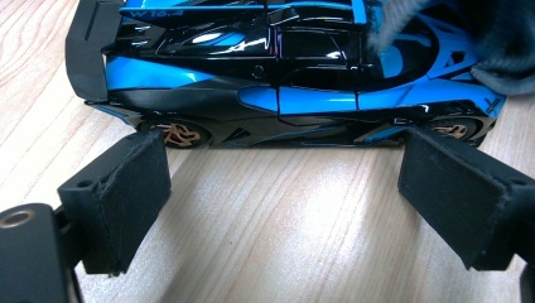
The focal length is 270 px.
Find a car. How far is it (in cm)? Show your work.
Location: (239, 73)
Endpoints: (68, 74), (470, 74)
Apparent span = 470 − 68 = 402 px
Physical span ≈ 12.1 cm
Depth = focal length × physical span ÷ apparent span = 270 × 12.1 ÷ 402 = 8.1 cm
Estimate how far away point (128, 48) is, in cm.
8.2
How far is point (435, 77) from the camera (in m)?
0.084
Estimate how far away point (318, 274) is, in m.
0.089
